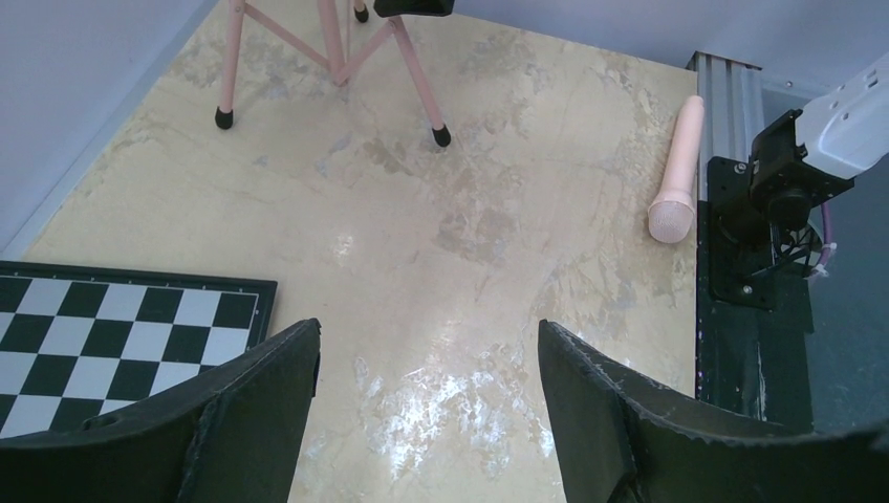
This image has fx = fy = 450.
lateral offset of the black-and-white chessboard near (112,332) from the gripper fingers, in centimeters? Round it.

left: 30 centimeters

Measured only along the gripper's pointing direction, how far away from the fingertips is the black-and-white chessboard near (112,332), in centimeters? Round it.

14 centimeters

